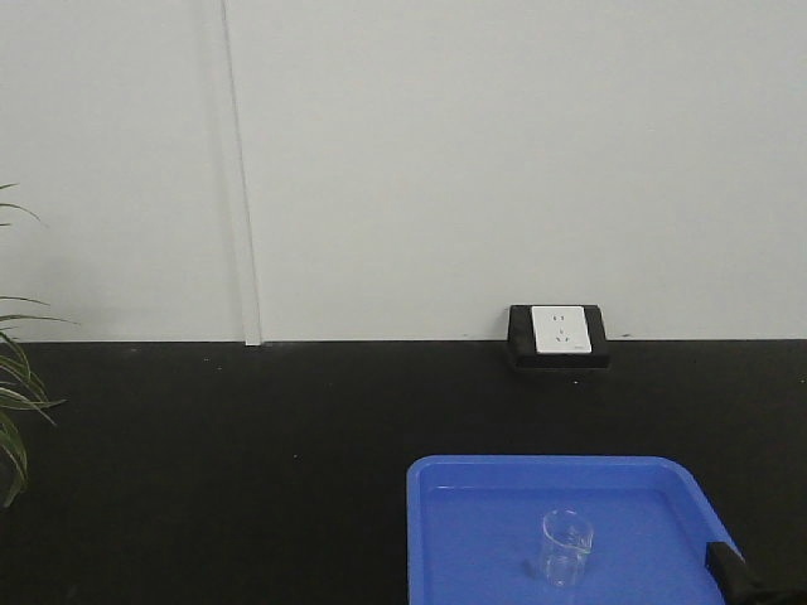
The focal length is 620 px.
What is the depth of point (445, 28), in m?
0.86
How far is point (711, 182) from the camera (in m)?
0.96
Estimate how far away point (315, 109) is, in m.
0.90
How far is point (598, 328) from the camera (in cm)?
101.5
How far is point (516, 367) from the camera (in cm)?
98.3
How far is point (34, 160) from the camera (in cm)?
93.5
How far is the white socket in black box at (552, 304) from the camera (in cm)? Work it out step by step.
Actual size ≈ 14.4 cm
Edge pixels: (510, 305), (595, 304)
Size in the image = sqrt((595 - 510)^2 + (305 - 304)^2) = 85 px
Depth = focal length * actual size / size in the image = 620 * 14.4 / 85 = 105.0 cm
